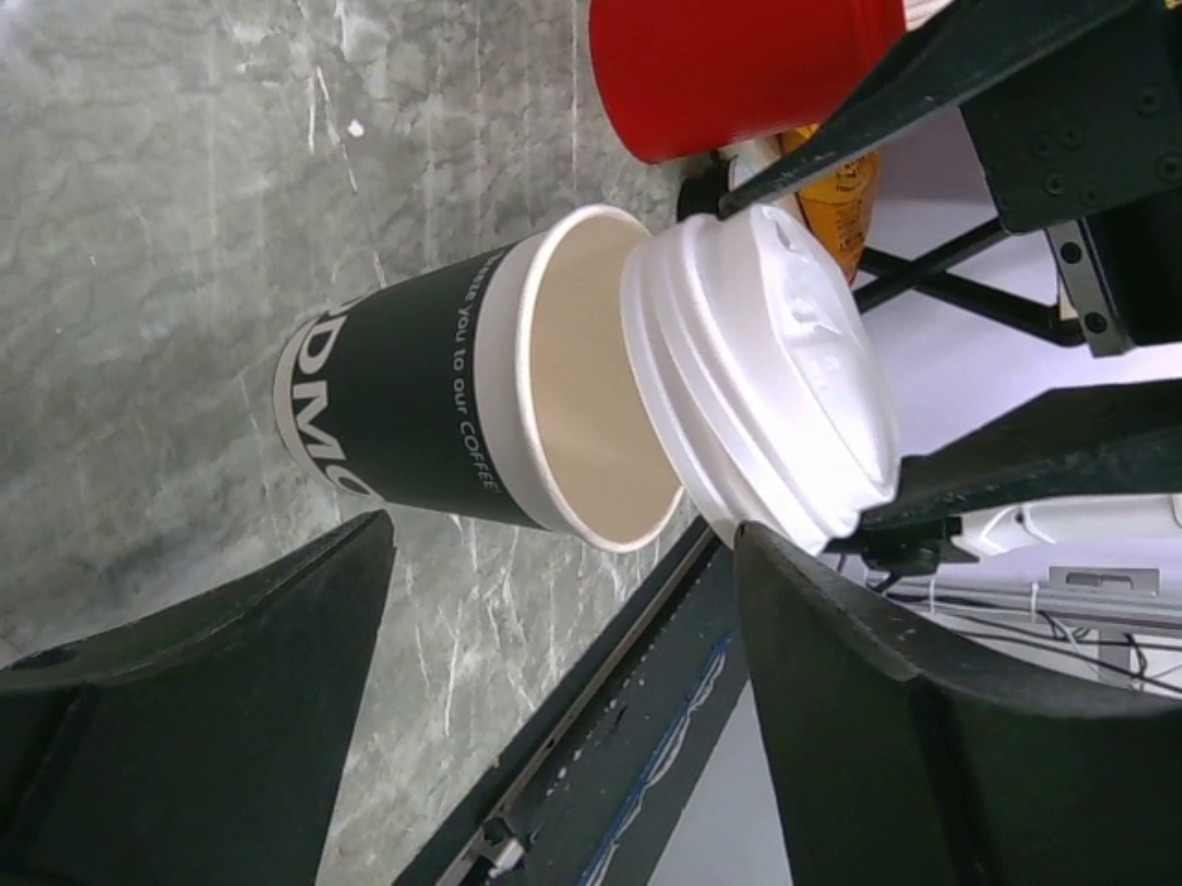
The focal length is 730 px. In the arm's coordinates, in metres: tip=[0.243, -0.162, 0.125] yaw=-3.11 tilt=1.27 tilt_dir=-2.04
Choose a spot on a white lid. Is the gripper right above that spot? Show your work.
White lid: at (765, 395)
Going straight down, the gripper lands at: (239, 528)
Gap right in the image ~ 0.012 m
Gap up in the image ~ 0.027 m
Image right, in the arm's axes = (cos(yaw), sin(yaw)) = (cos(-3.11), sin(-3.11)) = (-1.000, -0.032)
Image up, in the arm's axes = (-sin(yaw), cos(yaw)) = (0.032, -1.000)
Move = gap right * image right + gap up * image up = 0.012 * (-1.000, -0.032) + 0.027 * (0.032, -1.000) = (-0.011, -0.027) m
Target = tip + move = (0.243, -0.162) + (-0.011, -0.027) = (0.232, -0.189) m
Length of the move = sqrt((-0.011)**2 + (-0.027)**2) = 0.029 m
Lined up (within 0.02 m)? 0.029 >= 0.02, so no
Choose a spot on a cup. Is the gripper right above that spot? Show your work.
Cup: at (470, 388)
Going straight down, the gripper lands at: (239, 528)
Gap right in the image ~ -0.003 m
Gap up in the image ~ 0.032 m
Image right, in the arm's axes = (cos(yaw), sin(yaw)) = (cos(-3.11), sin(-3.11)) = (-1.000, -0.032)
Image up, in the arm's axes = (-sin(yaw), cos(yaw)) = (0.032, -1.000)
Move = gap right * image right + gap up * image up = -0.003 * (-1.000, -0.032) + 0.032 * (0.032, -1.000) = (0.004, -0.032) m
Target = tip + move = (0.243, -0.162) + (0.004, -0.032) = (0.247, -0.194) m
Length of the move = sqrt(0.004**2 + (-0.032)**2) = 0.032 m
Lined up (within 0.02 m)? 0.032 >= 0.02, so no
